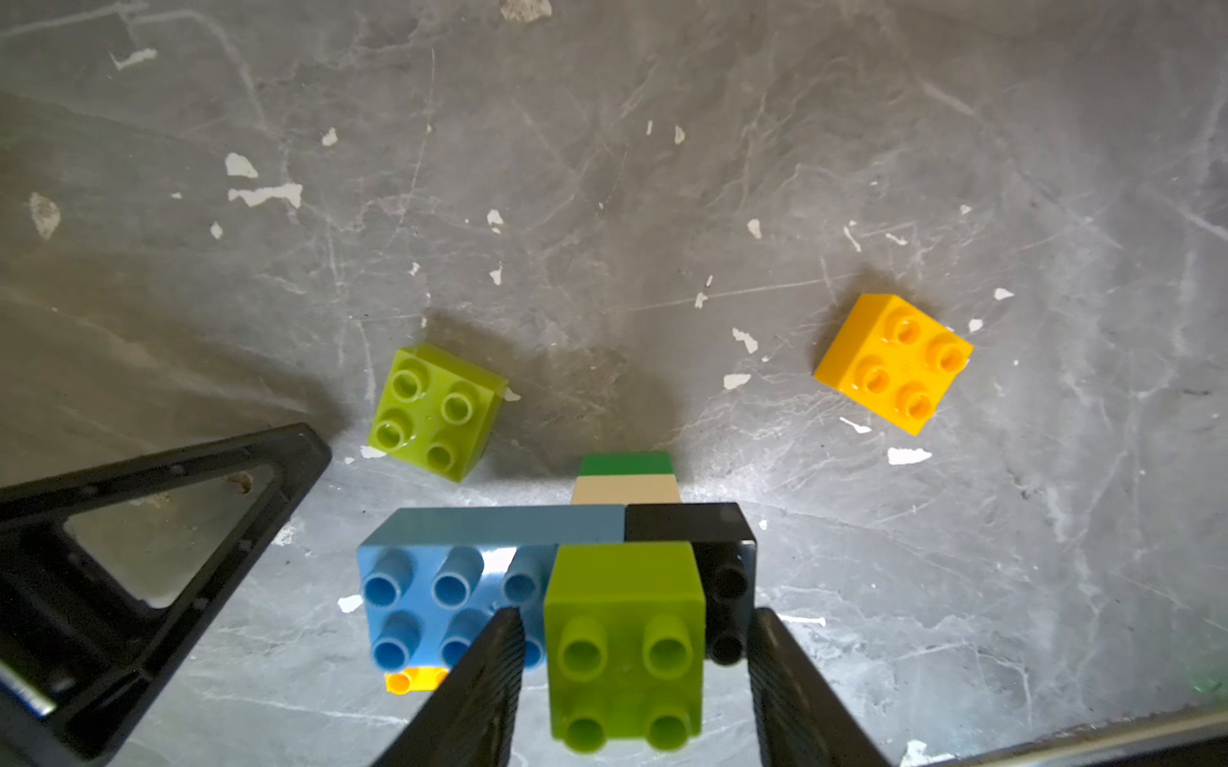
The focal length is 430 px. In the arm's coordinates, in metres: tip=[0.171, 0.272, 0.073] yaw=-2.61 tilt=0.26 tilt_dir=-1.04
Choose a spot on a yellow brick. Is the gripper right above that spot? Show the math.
Yellow brick: pixel (893, 362)
Where the gripper would land: (631, 629)
Offset right in the image ≈ 0.083 m
Offset up in the image ≈ 0.049 m
Image right, in the arm's axes = (cos(yaw), sin(yaw)) = (cos(-2.61), sin(-2.61)) = (-0.862, -0.507)
Image up, in the arm's axes = (-sin(yaw), cos(yaw)) = (0.507, -0.862)
Move = offset right · image right + offset up · image up = 0.083 · (-0.862, -0.507) + 0.049 · (0.507, -0.862) = (-0.047, -0.084) m
Target = tip + move = (0.171, 0.272) + (-0.047, -0.084) = (0.124, 0.188) m
Distance to move = √((-0.047)² + (-0.084)²) = 0.096 m
Lined up (within 0.02 m)? 0.096 ≥ 0.02, so no
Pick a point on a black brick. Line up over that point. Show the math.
Black brick: pixel (692, 522)
Where the gripper would land: (631, 629)
Offset right in the image ≈ 0.016 m
Offset up in the image ≈ 0.015 m
Image right, in the arm's axes = (cos(yaw), sin(yaw)) = (cos(-2.61), sin(-2.61)) = (-0.862, -0.507)
Image up, in the arm's axes = (-sin(yaw), cos(yaw)) = (0.507, -0.862)
Move = offset right · image right + offset up · image up = 0.016 · (-0.862, -0.507) + 0.015 · (0.507, -0.862) = (-0.006, -0.021) m
Target = tip + move = (0.171, 0.272) + (-0.006, -0.021) = (0.165, 0.251) m
Distance to move = √((-0.006)² + (-0.021)²) = 0.022 m
Lined up already (within 0.02 m)? 0.022 ≥ 0.02, so no
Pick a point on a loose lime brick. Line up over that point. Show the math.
Loose lime brick: pixel (436, 410)
Where the gripper would land: (631, 629)
Offset right in the image ≈ -0.061 m
Offset up in the image ≈ 0.034 m
Image right, in the arm's axes = (cos(yaw), sin(yaw)) = (cos(-2.61), sin(-2.61)) = (-0.862, -0.507)
Image up, in the arm's axes = (-sin(yaw), cos(yaw)) = (0.507, -0.862)
Move = offset right · image right + offset up · image up = -0.061 · (-0.862, -0.507) + 0.034 · (0.507, -0.862) = (0.070, 0.002) m
Target = tip + move = (0.171, 0.272) + (0.070, 0.002) = (0.241, 0.274) m
Distance to move = √(0.070² + 0.002²) = 0.070 m
Lined up already (within 0.02 m)? 0.070 ≥ 0.02, so no
